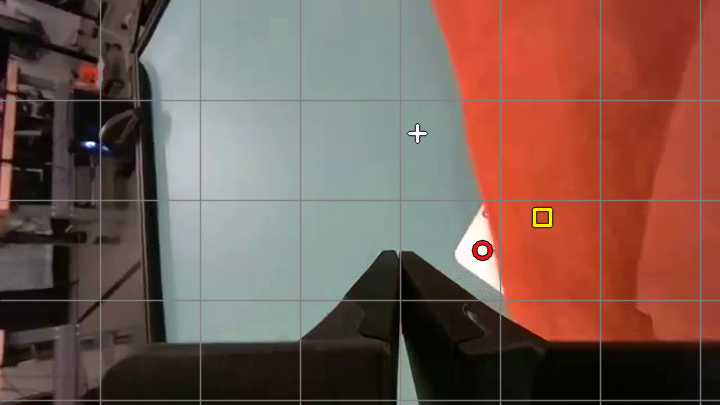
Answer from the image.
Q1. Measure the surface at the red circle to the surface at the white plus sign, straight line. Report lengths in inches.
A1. 2.7 inches

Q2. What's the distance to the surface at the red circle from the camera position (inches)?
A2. 6.4 inches

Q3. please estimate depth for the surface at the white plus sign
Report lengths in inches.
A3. 7.6 inches

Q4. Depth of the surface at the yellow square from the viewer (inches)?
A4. 5.6 inches

